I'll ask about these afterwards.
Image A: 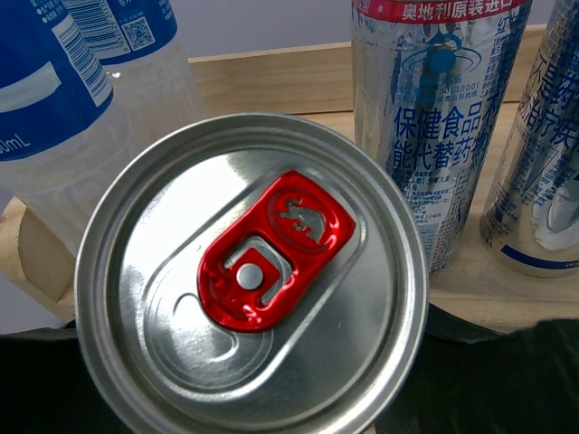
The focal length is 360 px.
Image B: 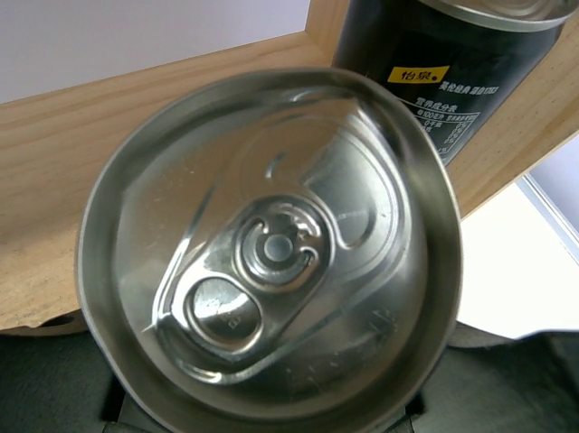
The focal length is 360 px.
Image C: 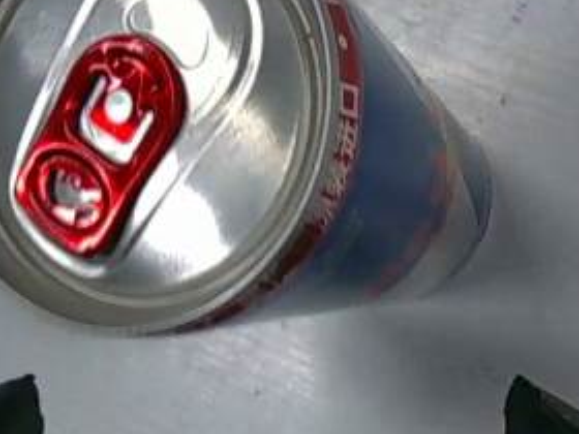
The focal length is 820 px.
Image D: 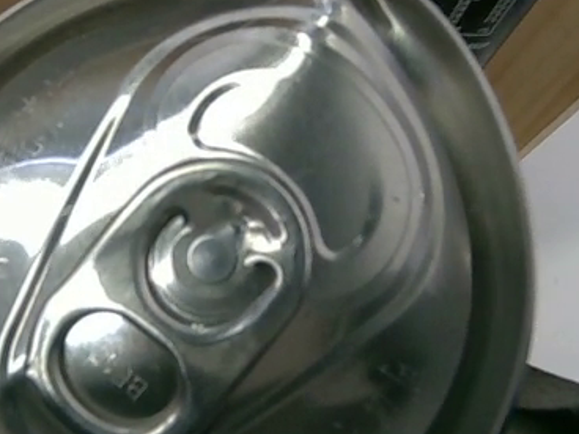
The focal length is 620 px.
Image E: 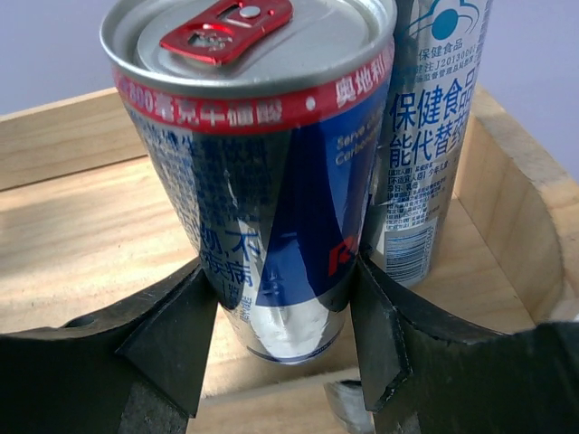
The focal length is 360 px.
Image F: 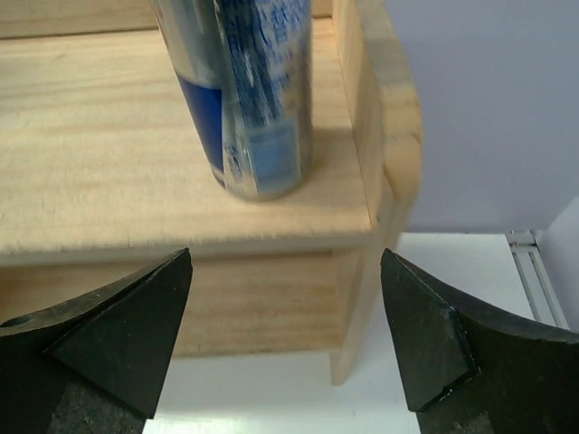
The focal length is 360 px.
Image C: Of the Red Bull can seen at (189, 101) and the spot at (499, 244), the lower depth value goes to the Red Bull can seen at (189, 101).
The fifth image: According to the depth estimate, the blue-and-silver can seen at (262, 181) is 69 millimeters from the camera.
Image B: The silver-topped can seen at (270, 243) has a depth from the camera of 71 millimeters.
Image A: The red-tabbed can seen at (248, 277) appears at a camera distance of 66 millimeters.
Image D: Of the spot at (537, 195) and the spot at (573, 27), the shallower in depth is the spot at (573, 27).
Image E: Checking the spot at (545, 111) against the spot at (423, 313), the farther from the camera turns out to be the spot at (545, 111).
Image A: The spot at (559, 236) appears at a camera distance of 152 millimeters.
